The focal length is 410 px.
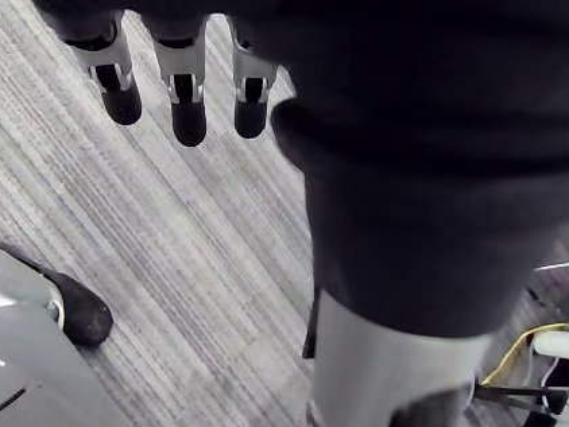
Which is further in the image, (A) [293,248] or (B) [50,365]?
(A) [293,248]

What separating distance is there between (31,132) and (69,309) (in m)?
0.24

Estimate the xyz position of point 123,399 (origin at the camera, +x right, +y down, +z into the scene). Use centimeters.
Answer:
(-21.5, 24.7, 53.4)

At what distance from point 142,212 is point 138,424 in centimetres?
28.4

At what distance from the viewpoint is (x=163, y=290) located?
22.64 inches

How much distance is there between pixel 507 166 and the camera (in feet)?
0.16

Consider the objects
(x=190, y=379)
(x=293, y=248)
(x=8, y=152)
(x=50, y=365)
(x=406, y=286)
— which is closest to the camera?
(x=406, y=286)

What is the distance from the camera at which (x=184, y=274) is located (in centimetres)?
59.3

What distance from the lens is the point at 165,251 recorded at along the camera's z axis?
0.58 m

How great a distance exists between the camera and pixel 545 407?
89.7 cm

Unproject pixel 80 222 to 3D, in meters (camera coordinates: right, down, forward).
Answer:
(-0.279, 0.014, 0.525)

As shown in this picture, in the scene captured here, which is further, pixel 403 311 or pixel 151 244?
pixel 151 244

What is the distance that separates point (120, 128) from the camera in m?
0.57

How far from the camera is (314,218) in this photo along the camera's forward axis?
6.6cm

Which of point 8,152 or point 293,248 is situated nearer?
point 8,152

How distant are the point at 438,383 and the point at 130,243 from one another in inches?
21.05

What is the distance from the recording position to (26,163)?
49.6 cm

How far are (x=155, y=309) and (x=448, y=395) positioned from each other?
21.07 inches

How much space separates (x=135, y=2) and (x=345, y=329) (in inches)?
2.77

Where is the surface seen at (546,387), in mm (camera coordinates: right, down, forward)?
(536, 357, 931)

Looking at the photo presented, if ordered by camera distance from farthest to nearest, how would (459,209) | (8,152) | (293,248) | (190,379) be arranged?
(293,248) > (190,379) > (8,152) > (459,209)

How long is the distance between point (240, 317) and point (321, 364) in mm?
560

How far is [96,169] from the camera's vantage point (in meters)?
0.54
